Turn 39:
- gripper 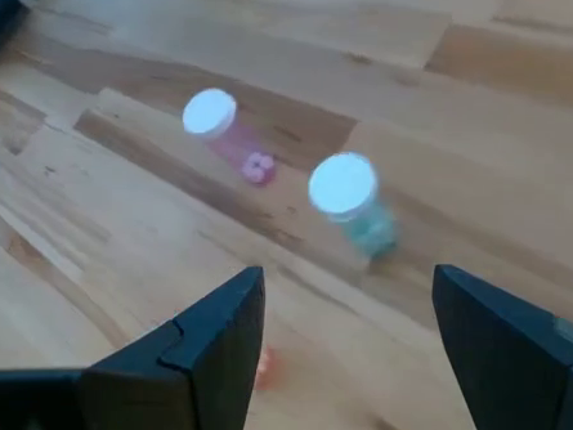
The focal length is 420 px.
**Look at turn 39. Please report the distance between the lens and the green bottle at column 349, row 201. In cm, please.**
16.0 cm

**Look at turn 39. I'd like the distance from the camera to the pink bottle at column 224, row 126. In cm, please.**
20.7 cm

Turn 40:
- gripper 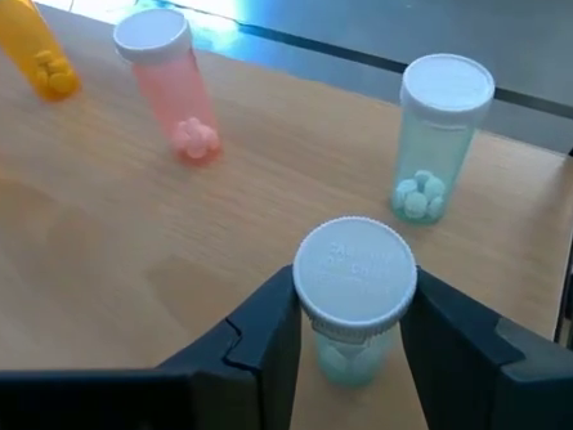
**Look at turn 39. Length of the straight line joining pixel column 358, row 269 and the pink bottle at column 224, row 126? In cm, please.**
9.8 cm

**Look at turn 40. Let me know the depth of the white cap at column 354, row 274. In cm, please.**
9.0 cm

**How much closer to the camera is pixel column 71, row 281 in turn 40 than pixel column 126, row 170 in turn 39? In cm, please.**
14.4 cm

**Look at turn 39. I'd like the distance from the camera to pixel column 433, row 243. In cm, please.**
20.2 cm

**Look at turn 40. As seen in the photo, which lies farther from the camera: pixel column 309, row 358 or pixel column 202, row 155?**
Pixel column 202, row 155

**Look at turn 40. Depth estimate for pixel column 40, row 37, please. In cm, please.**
20.8 cm

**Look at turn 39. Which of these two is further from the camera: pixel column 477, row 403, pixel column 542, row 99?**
Pixel column 542, row 99

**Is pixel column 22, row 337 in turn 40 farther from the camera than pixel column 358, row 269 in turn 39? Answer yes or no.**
No

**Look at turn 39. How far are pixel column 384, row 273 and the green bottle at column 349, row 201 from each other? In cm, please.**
6.3 cm

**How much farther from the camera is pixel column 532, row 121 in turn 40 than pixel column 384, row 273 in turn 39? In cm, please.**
127.2 cm

